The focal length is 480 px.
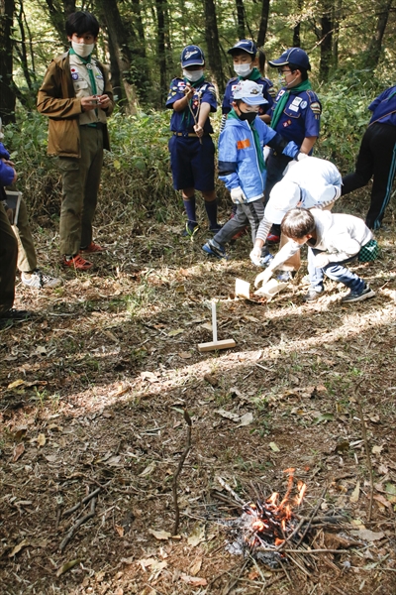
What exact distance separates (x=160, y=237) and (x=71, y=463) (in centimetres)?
357

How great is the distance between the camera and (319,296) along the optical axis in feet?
14.9

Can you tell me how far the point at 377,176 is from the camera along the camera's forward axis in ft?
17.4

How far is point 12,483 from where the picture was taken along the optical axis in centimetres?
263

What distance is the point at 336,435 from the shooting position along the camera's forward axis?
2.87 m

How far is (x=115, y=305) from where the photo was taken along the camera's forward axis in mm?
4445

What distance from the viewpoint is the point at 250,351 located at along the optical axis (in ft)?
12.4

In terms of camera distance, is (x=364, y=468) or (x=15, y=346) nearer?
(x=364, y=468)

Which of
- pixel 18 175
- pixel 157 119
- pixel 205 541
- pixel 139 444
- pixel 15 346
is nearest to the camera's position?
pixel 205 541

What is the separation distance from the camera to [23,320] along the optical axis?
419 cm

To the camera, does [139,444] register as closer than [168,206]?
Yes

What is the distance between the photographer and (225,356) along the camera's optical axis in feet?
12.2

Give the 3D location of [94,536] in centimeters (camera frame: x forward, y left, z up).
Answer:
(232, 50, -115)

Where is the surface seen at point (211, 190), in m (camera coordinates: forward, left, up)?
(5.39, -0.15, 1.19)

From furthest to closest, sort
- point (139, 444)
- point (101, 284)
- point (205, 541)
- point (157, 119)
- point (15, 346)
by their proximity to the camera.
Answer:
point (157, 119)
point (101, 284)
point (15, 346)
point (139, 444)
point (205, 541)

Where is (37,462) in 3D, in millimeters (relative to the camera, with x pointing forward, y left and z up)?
(2771, 927, -950)

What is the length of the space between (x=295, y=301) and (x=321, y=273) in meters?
0.36

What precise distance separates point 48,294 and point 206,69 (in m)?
10.2

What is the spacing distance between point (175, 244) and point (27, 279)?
1757 millimetres

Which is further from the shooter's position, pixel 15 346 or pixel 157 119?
pixel 157 119

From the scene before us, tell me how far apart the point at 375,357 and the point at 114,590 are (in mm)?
2413

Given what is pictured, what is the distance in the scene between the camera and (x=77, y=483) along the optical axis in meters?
2.62

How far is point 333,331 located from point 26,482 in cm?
257
